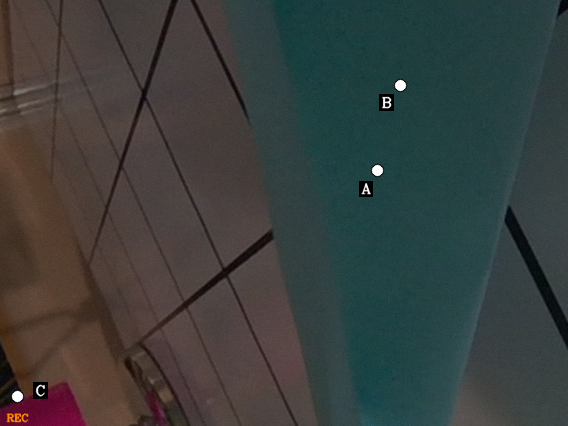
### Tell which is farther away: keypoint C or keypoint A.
Keypoint C.

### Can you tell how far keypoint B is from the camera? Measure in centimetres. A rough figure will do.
14 cm.

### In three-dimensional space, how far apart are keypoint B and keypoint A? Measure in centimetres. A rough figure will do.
2 cm.

